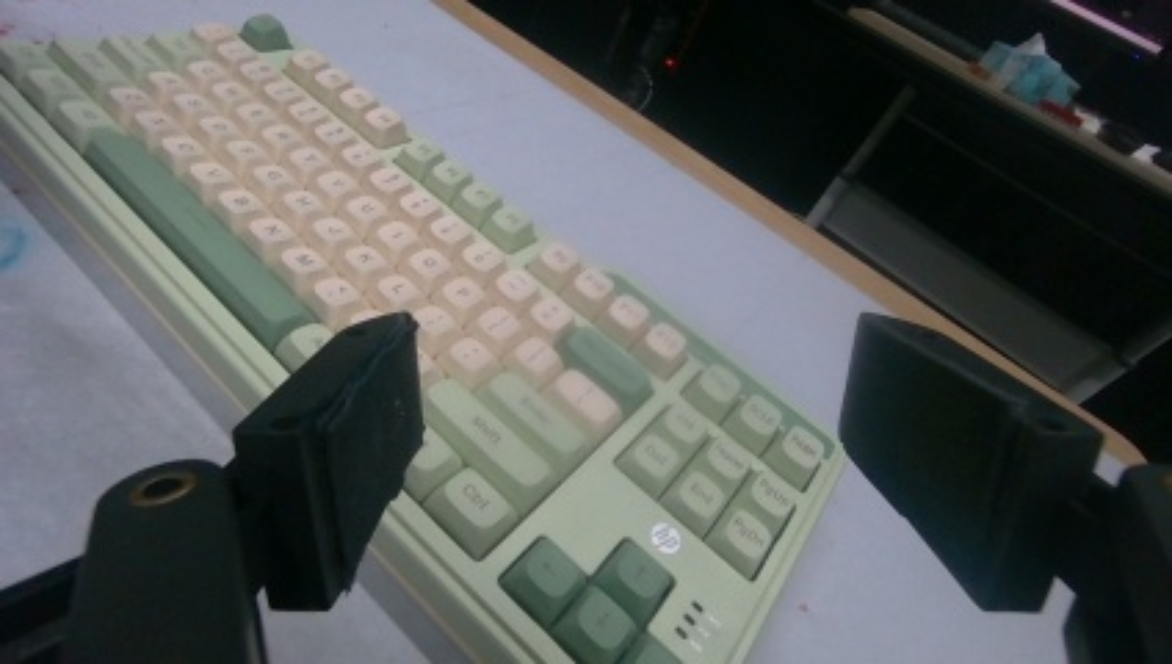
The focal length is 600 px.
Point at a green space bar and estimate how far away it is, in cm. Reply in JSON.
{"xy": [230, 269], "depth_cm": 19.6}
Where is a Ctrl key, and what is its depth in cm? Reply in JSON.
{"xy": [471, 510], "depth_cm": 16.6}
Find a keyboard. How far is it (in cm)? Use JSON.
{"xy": [595, 527], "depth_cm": 18.3}
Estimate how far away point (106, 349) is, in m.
0.192
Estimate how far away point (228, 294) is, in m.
0.195
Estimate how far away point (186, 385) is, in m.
0.193
